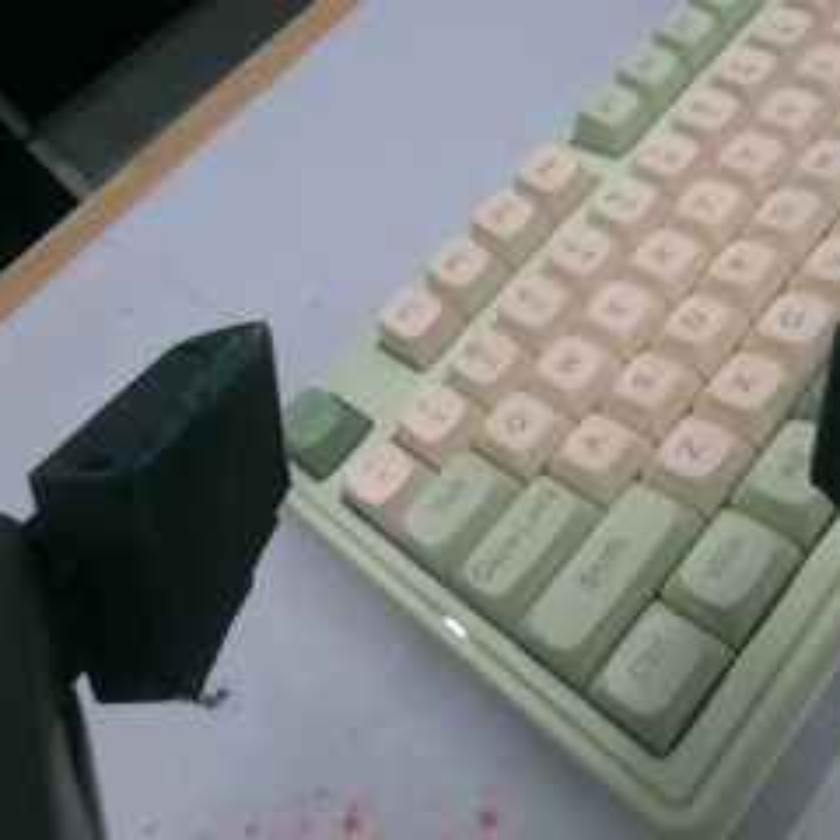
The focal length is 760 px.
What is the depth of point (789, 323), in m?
0.164
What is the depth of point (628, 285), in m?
0.184
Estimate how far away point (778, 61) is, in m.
0.210
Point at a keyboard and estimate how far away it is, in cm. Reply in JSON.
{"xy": [827, 166], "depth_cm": 18.5}
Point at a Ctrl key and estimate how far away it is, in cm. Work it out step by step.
Location: (656, 677)
Endpoints: (623, 727), (695, 623)
Apparent span = sqrt((695 - 623)^2 + (727 - 623)^2) = 126 px
Actual span: about 2.2 cm
Distance = focal length * actual span / apparent span = 760 * 2.2 / 126 = 13.3 cm
